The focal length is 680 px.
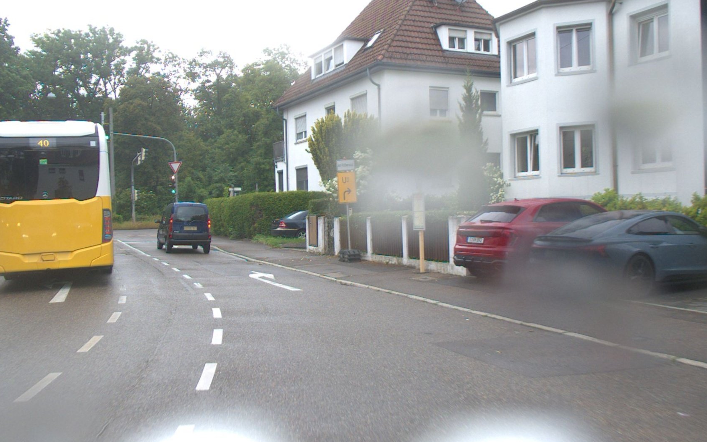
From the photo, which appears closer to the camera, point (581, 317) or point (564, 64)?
point (581, 317)

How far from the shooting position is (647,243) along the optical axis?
11.3 meters

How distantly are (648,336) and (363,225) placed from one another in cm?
1261

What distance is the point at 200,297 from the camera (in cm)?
1223

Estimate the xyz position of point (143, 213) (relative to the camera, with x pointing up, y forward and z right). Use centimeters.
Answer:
(70, 6525, -2024)

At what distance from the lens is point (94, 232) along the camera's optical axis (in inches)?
550

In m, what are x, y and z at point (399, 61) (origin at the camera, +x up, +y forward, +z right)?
(6.83, 30.45, 2.08)

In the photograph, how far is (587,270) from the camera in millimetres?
11046

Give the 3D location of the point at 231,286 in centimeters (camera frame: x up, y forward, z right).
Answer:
(-130, 1406, -254)

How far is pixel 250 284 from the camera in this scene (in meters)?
14.8

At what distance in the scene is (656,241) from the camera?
453 inches

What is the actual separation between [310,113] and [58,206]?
82.6 ft

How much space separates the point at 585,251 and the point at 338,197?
42.8 feet

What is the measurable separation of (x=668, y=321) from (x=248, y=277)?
31.9ft

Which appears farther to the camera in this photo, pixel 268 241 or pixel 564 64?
pixel 268 241

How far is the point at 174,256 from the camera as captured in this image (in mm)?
24110

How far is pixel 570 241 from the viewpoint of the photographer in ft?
37.3

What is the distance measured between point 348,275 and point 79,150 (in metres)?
6.81

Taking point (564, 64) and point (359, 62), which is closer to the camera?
point (564, 64)

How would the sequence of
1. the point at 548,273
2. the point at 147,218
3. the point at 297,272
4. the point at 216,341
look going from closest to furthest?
the point at 216,341 < the point at 548,273 < the point at 297,272 < the point at 147,218

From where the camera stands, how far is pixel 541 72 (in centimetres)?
2202

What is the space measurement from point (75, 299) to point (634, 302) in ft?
31.5

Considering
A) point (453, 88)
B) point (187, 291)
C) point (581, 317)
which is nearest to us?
point (581, 317)
